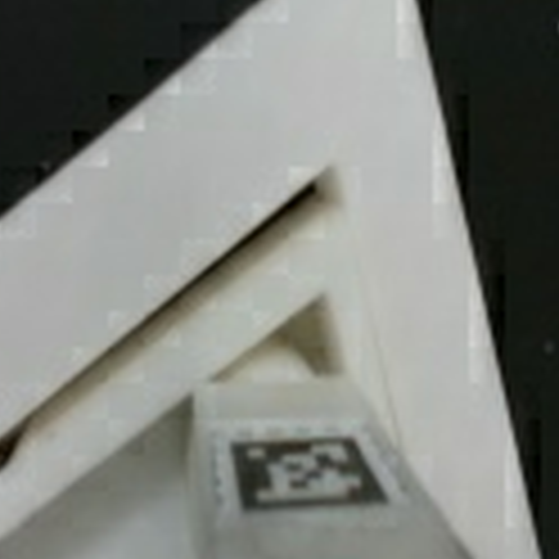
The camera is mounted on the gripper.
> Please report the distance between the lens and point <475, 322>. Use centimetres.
roughly 13.9cm
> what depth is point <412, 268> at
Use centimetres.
roughly 13.6cm
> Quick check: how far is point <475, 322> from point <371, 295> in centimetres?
roughly 2.0cm
